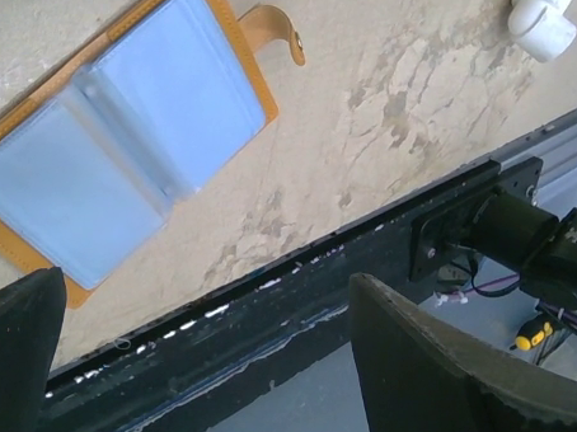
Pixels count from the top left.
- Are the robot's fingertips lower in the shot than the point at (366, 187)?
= yes
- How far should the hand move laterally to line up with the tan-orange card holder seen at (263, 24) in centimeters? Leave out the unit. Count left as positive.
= -2.4
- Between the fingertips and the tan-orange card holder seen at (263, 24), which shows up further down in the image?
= the fingertips
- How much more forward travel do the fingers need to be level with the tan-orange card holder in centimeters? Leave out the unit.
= 17.7
